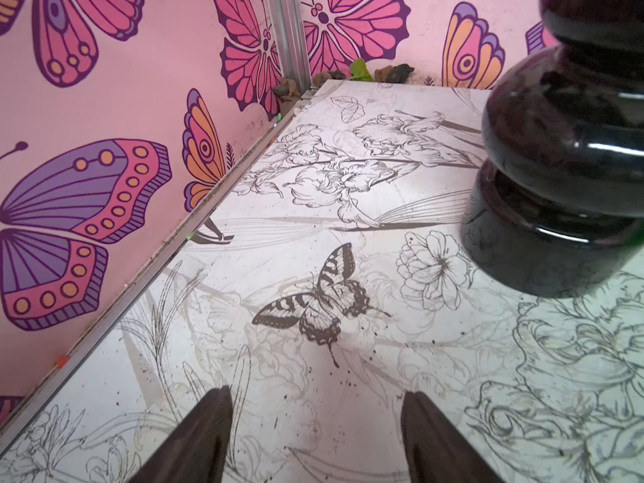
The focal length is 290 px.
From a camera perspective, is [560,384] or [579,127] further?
[560,384]

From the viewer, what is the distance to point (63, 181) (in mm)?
227

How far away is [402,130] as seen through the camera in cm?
31.3

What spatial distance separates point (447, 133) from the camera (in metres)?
0.30

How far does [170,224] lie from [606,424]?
373mm

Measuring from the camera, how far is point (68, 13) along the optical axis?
20.6 centimetres

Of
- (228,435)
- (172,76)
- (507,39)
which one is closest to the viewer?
(228,435)

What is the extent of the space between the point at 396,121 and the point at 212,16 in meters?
0.23

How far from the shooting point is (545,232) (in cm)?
14.8

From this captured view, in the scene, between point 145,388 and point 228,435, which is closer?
point 228,435

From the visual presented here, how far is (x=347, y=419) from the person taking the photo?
0.505 ft

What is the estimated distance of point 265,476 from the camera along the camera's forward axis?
14.4 cm

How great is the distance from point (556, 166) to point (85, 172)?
320mm

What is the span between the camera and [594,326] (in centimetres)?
16.5

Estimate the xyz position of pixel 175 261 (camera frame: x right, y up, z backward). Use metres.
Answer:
(-0.125, -0.016, -0.244)

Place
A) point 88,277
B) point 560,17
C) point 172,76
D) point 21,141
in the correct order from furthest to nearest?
1. point 172,76
2. point 88,277
3. point 21,141
4. point 560,17

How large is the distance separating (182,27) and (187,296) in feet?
0.83

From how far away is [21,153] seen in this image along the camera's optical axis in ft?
0.66

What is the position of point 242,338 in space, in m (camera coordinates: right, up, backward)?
(-0.053, -0.061, -0.192)

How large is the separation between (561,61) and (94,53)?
0.31 m

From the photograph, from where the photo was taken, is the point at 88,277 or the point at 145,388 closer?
the point at 145,388

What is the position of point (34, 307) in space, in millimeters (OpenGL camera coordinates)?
(-232, -50, -229)

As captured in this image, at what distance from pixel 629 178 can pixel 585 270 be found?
59 mm
